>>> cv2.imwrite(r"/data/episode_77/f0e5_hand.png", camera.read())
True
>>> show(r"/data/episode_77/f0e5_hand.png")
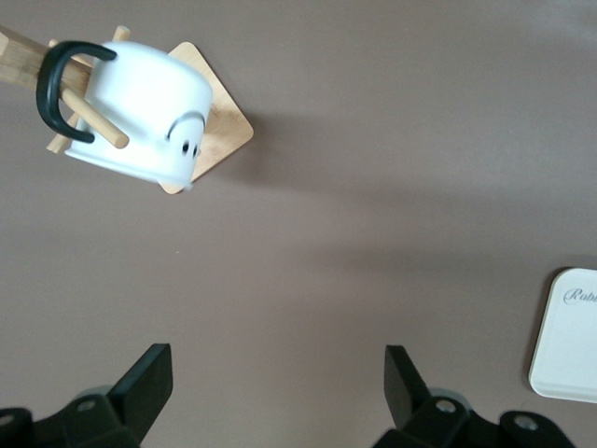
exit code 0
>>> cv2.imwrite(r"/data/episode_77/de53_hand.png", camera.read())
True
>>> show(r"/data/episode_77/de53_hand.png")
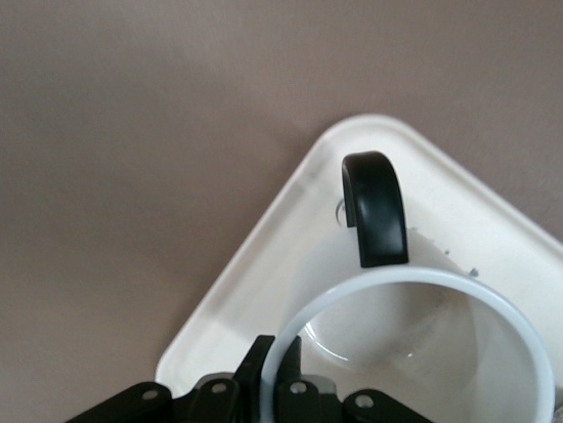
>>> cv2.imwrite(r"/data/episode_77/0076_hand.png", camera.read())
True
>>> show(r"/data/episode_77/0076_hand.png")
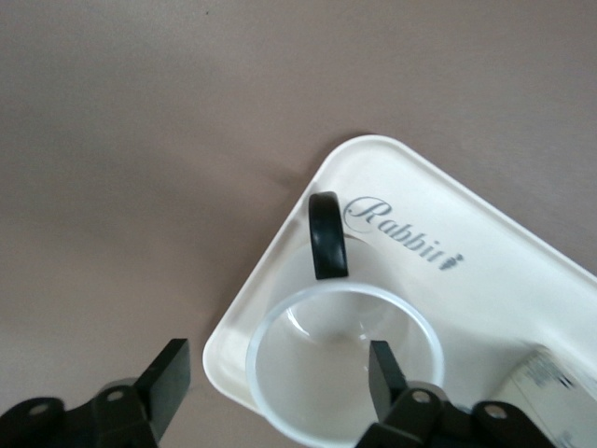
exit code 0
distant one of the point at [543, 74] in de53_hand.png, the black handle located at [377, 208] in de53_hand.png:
The point at [543, 74] in de53_hand.png
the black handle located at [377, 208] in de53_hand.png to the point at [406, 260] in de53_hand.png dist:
1.9 cm
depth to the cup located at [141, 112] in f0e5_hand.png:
25.5 cm
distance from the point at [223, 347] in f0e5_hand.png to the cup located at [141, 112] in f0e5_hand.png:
43.7 cm
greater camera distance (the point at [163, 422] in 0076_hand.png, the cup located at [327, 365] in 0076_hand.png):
The cup located at [327, 365] in 0076_hand.png
